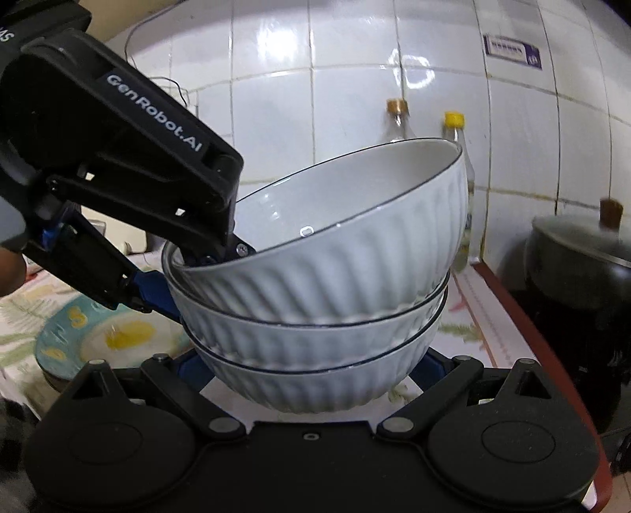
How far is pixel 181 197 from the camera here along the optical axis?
0.264 feet

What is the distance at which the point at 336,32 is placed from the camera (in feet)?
1.255

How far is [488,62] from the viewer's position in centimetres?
33.6

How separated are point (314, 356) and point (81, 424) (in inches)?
2.64

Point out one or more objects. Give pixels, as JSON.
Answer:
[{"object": "purple wall sticker", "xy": [511, 50]}]

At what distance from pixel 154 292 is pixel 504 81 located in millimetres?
577

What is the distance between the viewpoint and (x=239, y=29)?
408 mm

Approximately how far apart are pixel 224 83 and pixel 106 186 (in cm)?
52.2

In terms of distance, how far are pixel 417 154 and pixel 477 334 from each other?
0.234m

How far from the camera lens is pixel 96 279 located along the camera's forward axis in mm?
114

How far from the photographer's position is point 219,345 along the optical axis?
91 millimetres

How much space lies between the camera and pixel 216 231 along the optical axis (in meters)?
0.095

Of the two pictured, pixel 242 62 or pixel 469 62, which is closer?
pixel 469 62

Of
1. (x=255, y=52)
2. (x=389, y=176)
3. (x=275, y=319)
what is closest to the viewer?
(x=275, y=319)

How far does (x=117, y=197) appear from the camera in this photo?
0.072 m

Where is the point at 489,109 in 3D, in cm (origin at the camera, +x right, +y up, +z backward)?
(30.6, 27.5, -37.2)

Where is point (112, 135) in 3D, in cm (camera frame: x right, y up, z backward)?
(-5.3, 3.6, -5.9)

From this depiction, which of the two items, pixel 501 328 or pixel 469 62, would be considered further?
pixel 469 62
